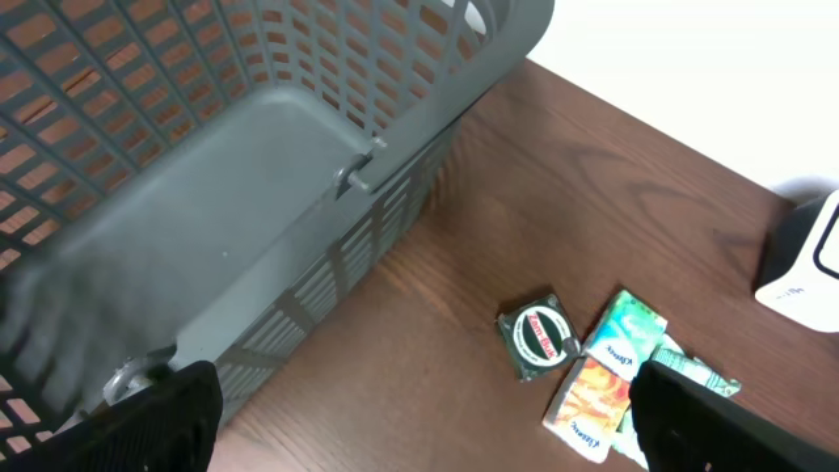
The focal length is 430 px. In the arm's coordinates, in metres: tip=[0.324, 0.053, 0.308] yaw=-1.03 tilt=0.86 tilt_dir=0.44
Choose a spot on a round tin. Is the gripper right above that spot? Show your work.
Round tin: pixel (540, 336)
Going straight down, the gripper lands at: (380, 410)
Gap right in the picture ≈ 0.146 m
Gap up in the picture ≈ 0.065 m
Picture right, in the arm's axes = (cos(yaw), sin(yaw)) = (cos(-1.03), sin(-1.03)) = (0.515, -0.857)
Picture up, in the arm's axes = (-sin(yaw), cos(yaw)) = (0.857, 0.515)
Move = gap right × picture right + gap up × picture up = 0.146 × (0.515, -0.857) + 0.065 × (0.857, 0.515) = (0.131, -0.092) m
Goal = tip + move = (0.324, 0.053) + (0.131, -0.092) = (0.455, -0.039) m
Distance to move = √(0.131² + (-0.092)²) = 0.160 m
Lined up (within 0.02 m)? 0.160 ≥ 0.02, so no
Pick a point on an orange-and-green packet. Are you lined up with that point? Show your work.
Orange-and-green packet: pixel (606, 374)
Going straight down, the gripper lands at: (380, 410)
Gap right in the picture ≈ 0.202 m
Gap up in the picture ≈ 0.030 m
Picture right, in the arm's axes = (cos(yaw), sin(yaw)) = (cos(-1.03), sin(-1.03)) = (0.515, -0.857)
Picture up, in the arm's axes = (-sin(yaw), cos(yaw)) = (0.857, 0.515)
Move = gap right × picture right + gap up × picture up = 0.202 × (0.515, -0.857) + 0.030 × (0.857, 0.515) = (0.130, -0.158) m
Goal = tip + move = (0.324, 0.053) + (0.130, -0.158) = (0.454, -0.105) m
Distance to move = √(0.130² + (-0.158)²) = 0.205 m
Lined up (within 0.02 m)? 0.205 ≥ 0.02, so no
